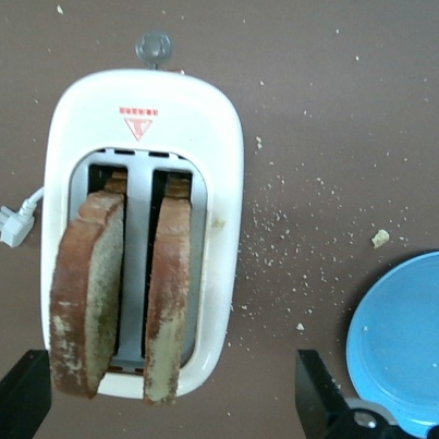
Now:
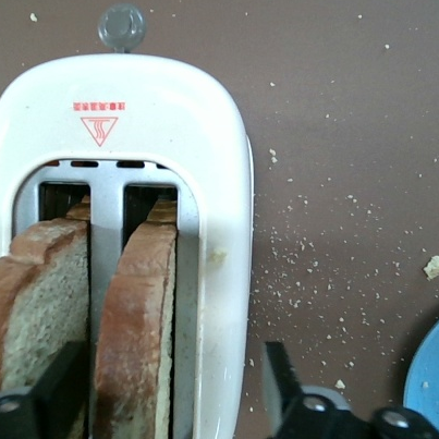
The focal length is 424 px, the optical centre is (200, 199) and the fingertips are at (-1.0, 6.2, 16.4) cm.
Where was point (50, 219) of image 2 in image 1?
[96, 191]
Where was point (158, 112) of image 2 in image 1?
[182, 118]
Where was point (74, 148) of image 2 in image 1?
[118, 141]
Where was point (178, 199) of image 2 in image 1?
[191, 181]
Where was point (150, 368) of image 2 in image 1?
[184, 290]
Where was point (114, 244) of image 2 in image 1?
[144, 211]
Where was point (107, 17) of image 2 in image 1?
[143, 40]
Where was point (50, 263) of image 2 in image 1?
[107, 223]
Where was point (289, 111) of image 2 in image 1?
[274, 106]
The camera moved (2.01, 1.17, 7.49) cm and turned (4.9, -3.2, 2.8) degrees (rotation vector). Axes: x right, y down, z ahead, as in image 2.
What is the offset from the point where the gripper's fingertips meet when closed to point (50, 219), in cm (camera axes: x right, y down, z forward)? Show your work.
In image 1: (96, 191)
Lens distortion: small
With the camera's turn undone = (96, 191) rotated by (-4.9, 3.2, -2.8) degrees = (121, 232)
Parallax in x = 121 - 50 = 71 px
Pixels from centre = 121 - 200 = -79 px
Depth = (focal length × move right - pixels from centre × move ahead) / parallax = (424 × 2.01 - (-79) × 7.49) / 71 = (852.24 - (-591.71)) / 71 = 1443.95 / 71 = 20.3 cm
Right of the camera = (x - centre x) × depth / focal length = (50 - 200) × 20.3 / 424 = -7.2 cm
Down from the camera = (y - centre y) × depth / focal length = (219 - 199) × 20.3 / 424 = 1.0 cm
Offset = (right, down, depth) - fingertips = (-7.2, 1.0, 20.3) - (-1.0, 6.2, 16.4) = (-6.2, -5.2, 3.9) cm
Would the fingertips close on that exact spot? no
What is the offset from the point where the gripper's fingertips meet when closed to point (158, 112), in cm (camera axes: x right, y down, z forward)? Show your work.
In image 1: (182, 118)
Lens distortion: small
With the camera's turn undone = (182, 118) rotated by (-4.9, 3.2, -2.8) degrees = (203, 156)
Parallax in x = 203 - 158 = 45 px
Pixels from centre = 203 - 200 = 3 px
Depth = (focal length × move right - pixels from centre × move ahead) / parallax = (424 × 2.01 - 3 × 7.49) / 45 = (852.24 - 22.47) / 45 = 829.77 / 45 = 18.4 cm
Right of the camera = (x - centre x) × depth / focal length = (158 - 200) × 18.4 / 424 = -1.8 cm
Down from the camera = (y - centre y) × depth / focal length = (112 - 199) × 18.4 / 424 = -3.8 cm
Offset = (right, down, depth) - fingertips = (-1.8, -3.8, 18.4) - (-1.0, 6.2, 16.4) = (-0.8, -10.0, 2.0) cm
Would the fingertips close on that exact spot? no
